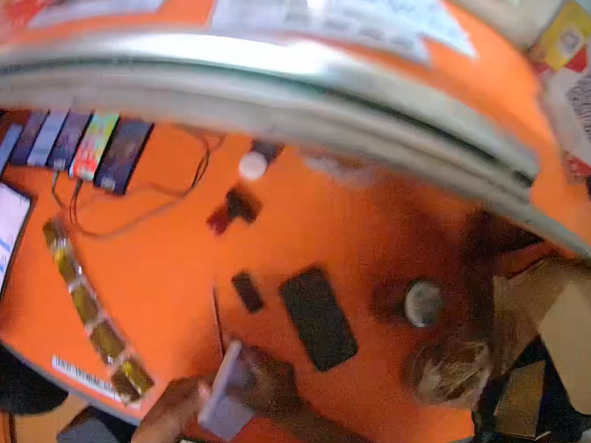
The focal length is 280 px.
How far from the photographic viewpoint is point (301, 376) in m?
0.382

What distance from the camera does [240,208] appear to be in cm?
45.7

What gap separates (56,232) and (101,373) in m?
0.273

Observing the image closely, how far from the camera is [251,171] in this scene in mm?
472

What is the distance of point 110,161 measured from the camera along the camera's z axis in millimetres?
431

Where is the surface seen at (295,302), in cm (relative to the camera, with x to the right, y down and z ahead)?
(0.3, 13.3, 44.0)

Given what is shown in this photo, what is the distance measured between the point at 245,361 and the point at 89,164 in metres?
0.462

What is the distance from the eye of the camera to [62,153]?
40.9 cm

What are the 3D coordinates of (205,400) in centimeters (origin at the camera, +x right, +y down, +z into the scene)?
(-9.2, 20.1, 24.8)

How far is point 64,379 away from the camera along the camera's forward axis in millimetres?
317

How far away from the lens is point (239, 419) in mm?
321

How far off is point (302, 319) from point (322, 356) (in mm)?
70

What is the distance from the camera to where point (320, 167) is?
48.2cm

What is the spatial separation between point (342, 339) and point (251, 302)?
0.162 m

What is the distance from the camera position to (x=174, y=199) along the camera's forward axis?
1.455ft

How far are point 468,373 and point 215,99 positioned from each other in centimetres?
47.4

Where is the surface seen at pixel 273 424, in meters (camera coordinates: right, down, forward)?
(-0.020, 0.308, 0.337)
